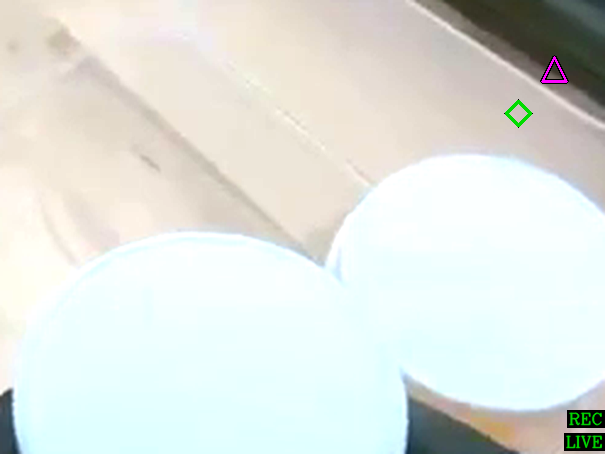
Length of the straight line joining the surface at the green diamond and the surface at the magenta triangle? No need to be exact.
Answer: 2 centimeters
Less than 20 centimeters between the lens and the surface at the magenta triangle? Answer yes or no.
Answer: no
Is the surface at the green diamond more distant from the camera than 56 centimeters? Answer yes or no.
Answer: no
